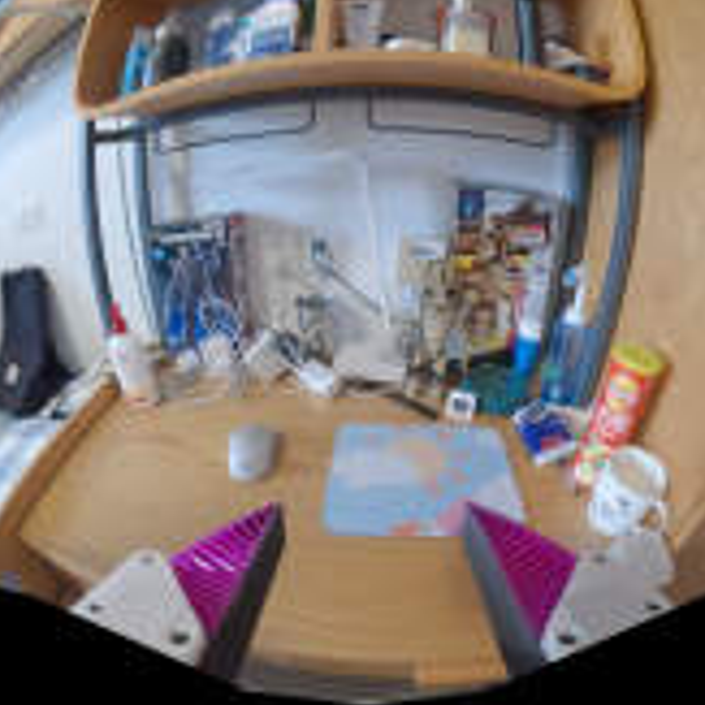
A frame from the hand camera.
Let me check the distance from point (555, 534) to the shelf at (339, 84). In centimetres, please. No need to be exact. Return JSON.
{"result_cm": 70}
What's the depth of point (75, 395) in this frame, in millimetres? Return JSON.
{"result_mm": 747}
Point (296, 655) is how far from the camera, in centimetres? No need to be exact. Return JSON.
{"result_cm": 28}
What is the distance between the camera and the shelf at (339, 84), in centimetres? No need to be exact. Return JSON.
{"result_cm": 46}
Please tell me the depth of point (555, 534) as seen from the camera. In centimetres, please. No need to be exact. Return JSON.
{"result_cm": 39}
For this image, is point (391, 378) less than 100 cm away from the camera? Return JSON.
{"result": true}
